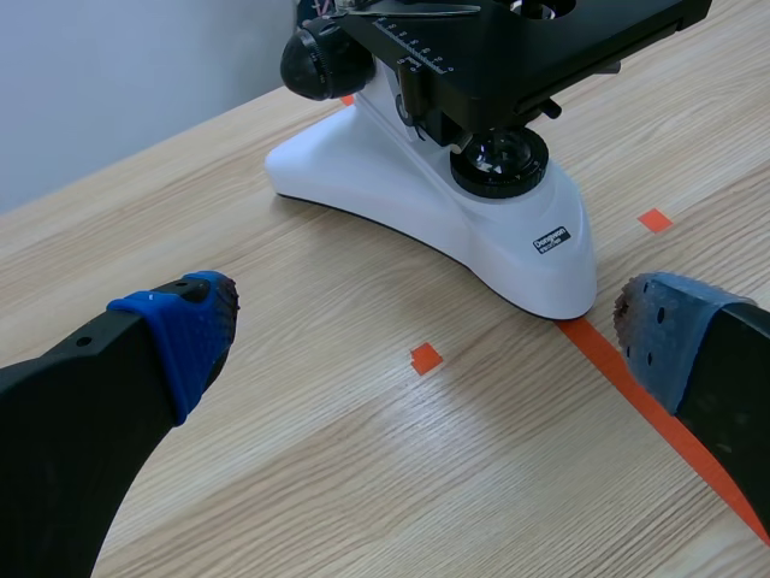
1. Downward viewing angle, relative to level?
54°
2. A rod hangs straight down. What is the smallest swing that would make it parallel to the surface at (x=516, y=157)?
66°
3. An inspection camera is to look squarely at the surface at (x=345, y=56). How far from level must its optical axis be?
27°
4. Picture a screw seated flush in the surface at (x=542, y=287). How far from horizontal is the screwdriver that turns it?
24°
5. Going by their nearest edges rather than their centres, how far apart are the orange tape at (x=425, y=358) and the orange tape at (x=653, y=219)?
0.196 m
